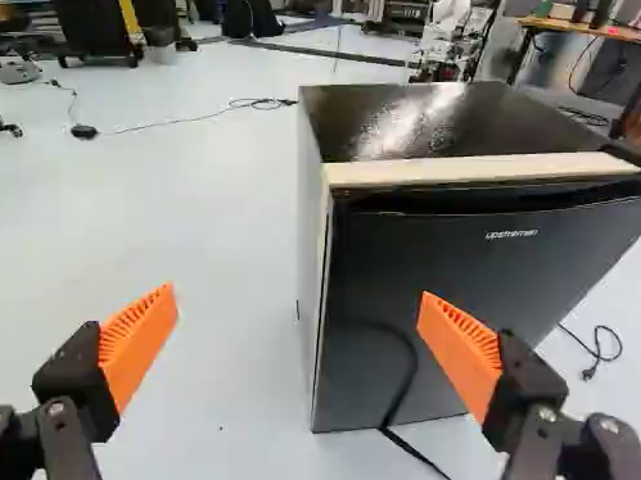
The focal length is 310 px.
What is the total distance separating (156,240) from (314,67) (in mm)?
3392

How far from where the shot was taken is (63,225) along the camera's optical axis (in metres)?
1.450

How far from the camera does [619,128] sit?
99.74 inches

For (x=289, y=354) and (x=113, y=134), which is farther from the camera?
(x=113, y=134)

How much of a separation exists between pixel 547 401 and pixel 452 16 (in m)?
2.929

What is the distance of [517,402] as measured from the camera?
0.381 feet

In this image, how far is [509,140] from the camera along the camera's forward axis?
474 millimetres

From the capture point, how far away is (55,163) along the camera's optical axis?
1876mm

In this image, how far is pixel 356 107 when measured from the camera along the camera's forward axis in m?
0.556

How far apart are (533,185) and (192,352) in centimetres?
104.1

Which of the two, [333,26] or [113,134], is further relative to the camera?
[333,26]

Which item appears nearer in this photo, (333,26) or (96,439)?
(96,439)

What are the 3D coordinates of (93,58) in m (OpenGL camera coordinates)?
(-3.030, 2.424, -3.781)

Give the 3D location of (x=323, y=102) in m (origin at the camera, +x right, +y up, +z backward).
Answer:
(0.005, 0.260, -0.570)

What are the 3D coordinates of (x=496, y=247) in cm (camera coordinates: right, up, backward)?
(23.6, -1.0, -42.7)

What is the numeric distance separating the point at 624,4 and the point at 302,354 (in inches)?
139.80

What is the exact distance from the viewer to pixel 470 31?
248.7 cm

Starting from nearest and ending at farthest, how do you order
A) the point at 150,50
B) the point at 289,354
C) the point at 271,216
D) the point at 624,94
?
the point at 289,354 < the point at 271,216 < the point at 624,94 < the point at 150,50

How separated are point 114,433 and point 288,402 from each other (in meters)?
0.489

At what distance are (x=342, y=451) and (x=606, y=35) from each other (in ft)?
10.142

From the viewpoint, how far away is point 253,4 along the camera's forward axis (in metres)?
4.685

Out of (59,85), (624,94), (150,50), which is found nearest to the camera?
(624,94)

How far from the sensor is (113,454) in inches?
31.31
